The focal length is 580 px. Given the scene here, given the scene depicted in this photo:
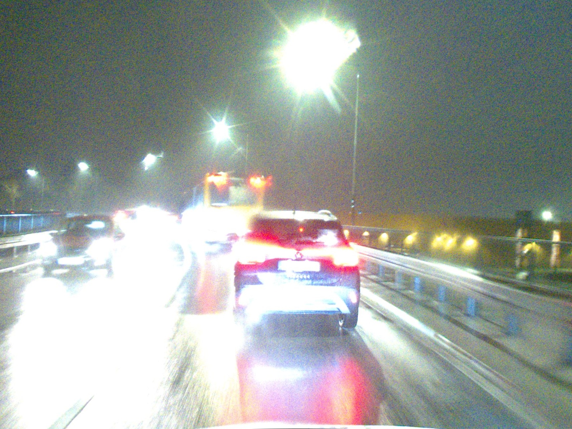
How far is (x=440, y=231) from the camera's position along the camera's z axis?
17141mm

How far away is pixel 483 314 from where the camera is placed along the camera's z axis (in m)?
8.25

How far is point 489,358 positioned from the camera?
234 inches

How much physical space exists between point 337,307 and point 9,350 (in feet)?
12.2

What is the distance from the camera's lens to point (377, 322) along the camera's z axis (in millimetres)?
6846

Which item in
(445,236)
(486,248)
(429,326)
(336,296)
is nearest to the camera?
(336,296)

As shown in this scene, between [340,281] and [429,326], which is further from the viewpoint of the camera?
[429,326]

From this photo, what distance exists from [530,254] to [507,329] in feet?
18.2

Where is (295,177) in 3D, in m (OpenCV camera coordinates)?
(0.12, -0.41, 6.76)

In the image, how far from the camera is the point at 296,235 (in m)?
6.83

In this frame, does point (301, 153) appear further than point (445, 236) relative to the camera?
No

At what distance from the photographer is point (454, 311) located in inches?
345

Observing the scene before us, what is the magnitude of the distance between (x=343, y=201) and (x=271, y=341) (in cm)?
179

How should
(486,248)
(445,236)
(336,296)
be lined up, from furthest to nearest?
(445,236)
(486,248)
(336,296)

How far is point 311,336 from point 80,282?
9.61 metres

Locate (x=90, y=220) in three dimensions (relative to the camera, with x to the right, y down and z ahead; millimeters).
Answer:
(-5607, 169, 16707)

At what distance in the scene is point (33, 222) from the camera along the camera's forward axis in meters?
29.6

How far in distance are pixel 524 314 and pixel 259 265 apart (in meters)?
2.98

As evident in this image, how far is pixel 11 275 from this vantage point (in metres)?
14.3

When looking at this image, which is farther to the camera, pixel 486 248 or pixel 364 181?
pixel 486 248

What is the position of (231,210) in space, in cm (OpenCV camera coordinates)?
(-221, -16, 2333)

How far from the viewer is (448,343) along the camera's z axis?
6.86 metres

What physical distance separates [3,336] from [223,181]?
639 inches
